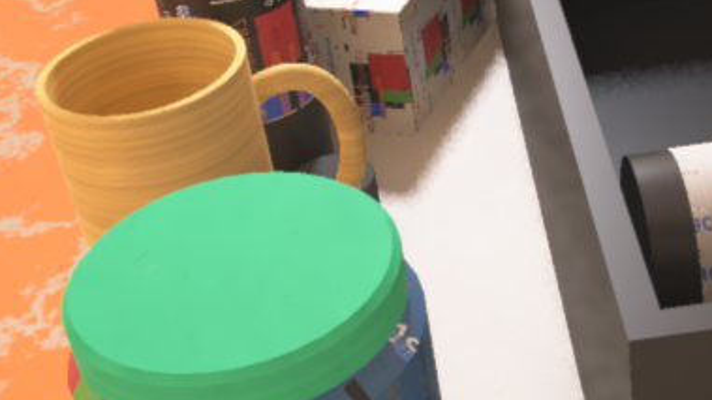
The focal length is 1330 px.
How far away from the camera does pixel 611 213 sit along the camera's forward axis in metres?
0.336

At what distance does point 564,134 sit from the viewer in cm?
38.4

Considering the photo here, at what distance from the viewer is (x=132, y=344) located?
298 millimetres

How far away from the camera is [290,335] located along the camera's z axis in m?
0.292

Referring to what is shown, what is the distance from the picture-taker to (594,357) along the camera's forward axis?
388 mm

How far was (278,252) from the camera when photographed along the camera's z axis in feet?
1.041

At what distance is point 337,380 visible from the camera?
29.5 cm
